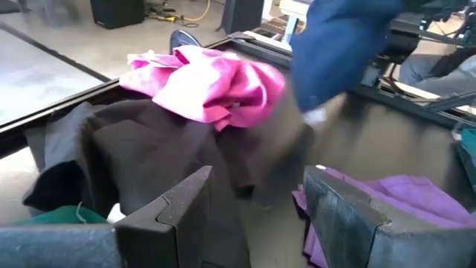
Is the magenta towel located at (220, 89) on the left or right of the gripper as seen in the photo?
Relative to the gripper, the magenta towel located at (220, 89) is on the left.
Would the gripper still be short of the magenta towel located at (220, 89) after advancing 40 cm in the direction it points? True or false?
false
